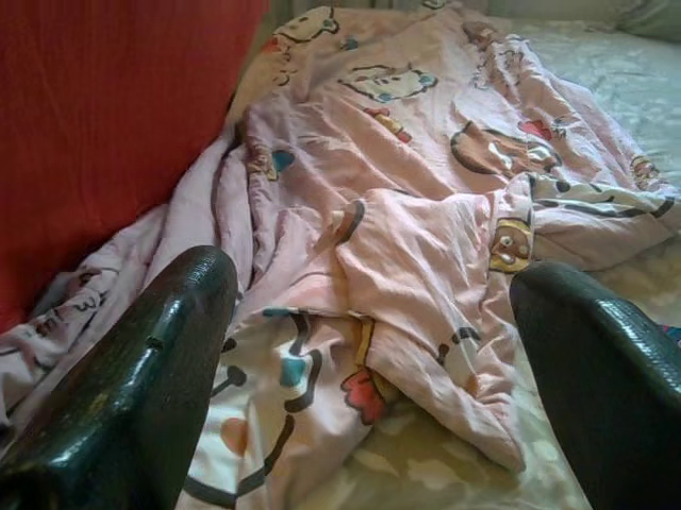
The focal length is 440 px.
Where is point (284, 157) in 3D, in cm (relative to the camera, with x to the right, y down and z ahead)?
(-9.2, -15.5, 66.7)

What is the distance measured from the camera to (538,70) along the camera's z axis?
880 millimetres

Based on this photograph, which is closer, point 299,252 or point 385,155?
point 299,252

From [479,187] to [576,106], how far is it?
360 millimetres

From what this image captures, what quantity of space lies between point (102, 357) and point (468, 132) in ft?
2.513

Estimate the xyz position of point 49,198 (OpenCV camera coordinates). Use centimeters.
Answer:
(-22.8, -4.7, 33.2)

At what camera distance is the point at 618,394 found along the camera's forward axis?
66 mm

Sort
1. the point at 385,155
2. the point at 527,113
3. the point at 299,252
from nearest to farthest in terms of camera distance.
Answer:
the point at 299,252, the point at 385,155, the point at 527,113

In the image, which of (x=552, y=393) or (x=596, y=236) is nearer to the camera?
(x=552, y=393)

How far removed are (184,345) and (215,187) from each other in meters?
0.521

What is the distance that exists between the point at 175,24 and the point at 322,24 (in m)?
0.761

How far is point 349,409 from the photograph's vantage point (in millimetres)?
356

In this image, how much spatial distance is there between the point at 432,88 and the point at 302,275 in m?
0.607

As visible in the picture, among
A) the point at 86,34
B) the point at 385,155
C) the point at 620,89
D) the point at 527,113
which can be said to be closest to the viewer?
the point at 86,34

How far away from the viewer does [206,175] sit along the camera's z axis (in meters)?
0.566

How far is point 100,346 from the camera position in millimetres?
64

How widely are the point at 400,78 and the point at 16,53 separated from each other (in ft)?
2.563

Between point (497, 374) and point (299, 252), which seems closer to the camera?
point (497, 374)

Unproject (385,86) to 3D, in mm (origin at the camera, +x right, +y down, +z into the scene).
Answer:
(84, -350, 878)

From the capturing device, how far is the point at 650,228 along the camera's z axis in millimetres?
526

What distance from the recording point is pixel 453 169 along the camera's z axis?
0.682 m

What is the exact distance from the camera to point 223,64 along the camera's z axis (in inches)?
22.09

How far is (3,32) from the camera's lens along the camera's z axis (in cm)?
23.0
